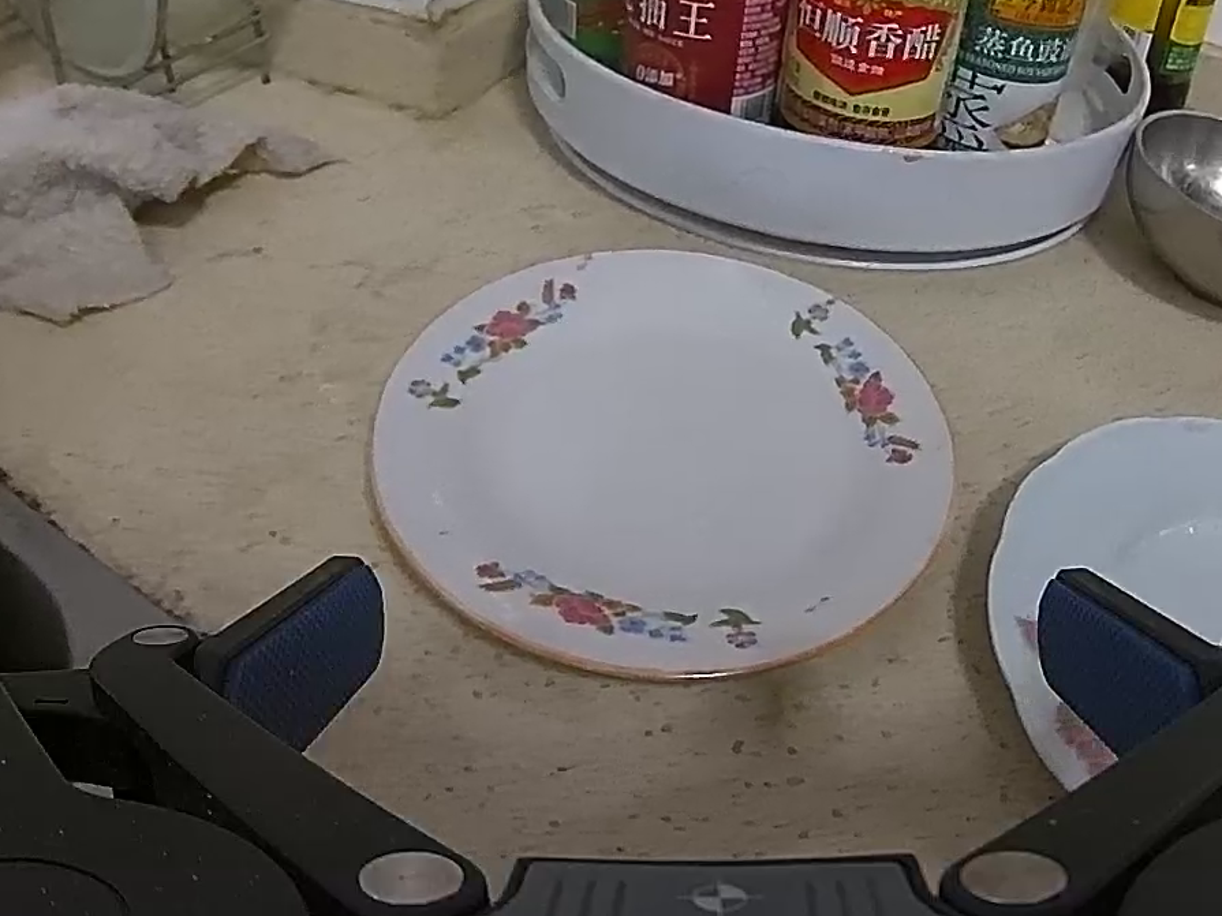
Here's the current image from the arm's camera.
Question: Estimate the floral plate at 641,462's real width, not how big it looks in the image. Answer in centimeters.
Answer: It measures about 17.1 cm.

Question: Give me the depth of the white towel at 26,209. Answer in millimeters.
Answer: 337 mm from the camera.

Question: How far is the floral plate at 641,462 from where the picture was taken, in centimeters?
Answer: 30.7 cm or so.

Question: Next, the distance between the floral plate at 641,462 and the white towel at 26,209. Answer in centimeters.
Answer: Roughly 26.9 cm.

